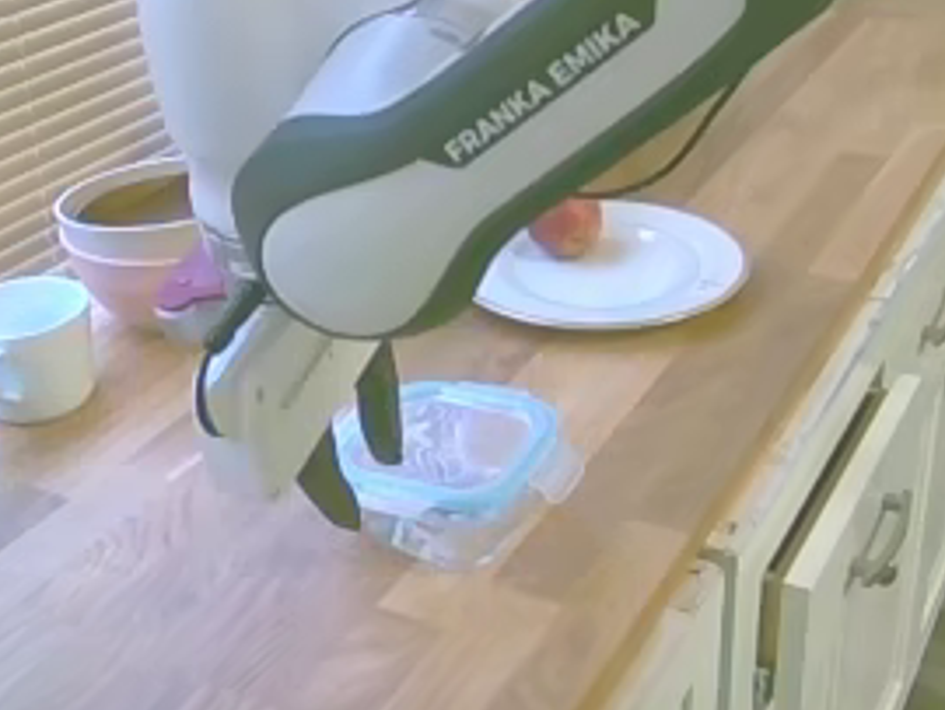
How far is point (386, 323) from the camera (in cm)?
51.6
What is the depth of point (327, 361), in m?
0.69
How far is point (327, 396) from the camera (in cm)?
69.7
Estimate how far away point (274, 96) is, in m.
0.58
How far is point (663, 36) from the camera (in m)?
0.43
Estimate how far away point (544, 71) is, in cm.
44.5
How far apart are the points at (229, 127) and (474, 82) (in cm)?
16.6
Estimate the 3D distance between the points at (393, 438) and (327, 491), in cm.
6.3
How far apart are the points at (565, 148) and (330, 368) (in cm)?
26.8
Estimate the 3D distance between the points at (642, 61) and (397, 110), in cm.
9.0
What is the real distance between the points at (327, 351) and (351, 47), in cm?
18.7
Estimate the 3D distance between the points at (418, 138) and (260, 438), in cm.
22.3
